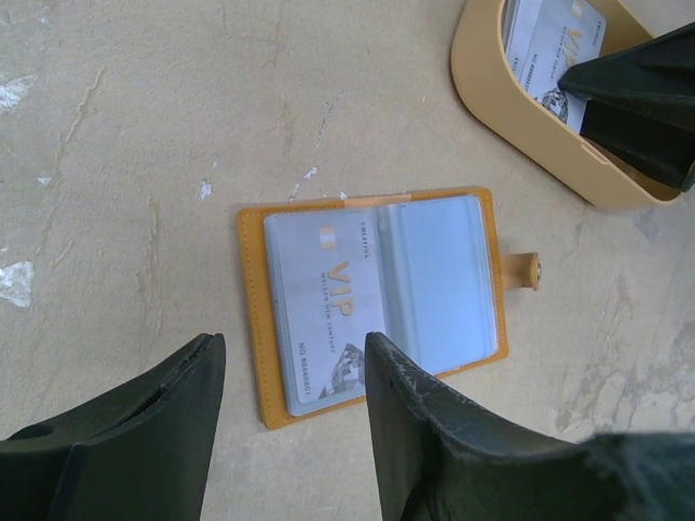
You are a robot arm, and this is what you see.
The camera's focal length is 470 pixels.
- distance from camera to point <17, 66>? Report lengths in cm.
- Around 17 centimetres.
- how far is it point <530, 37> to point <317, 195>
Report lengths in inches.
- It's about 6 inches.
